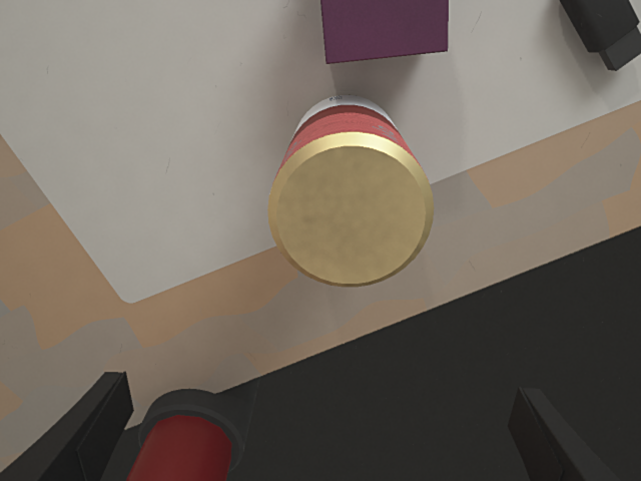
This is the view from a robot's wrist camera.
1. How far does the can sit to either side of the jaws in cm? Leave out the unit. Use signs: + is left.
-1.0
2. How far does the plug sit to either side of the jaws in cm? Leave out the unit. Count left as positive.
-14.8
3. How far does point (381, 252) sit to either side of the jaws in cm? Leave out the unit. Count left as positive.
-2.3
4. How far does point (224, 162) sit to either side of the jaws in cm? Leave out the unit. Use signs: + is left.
6.8
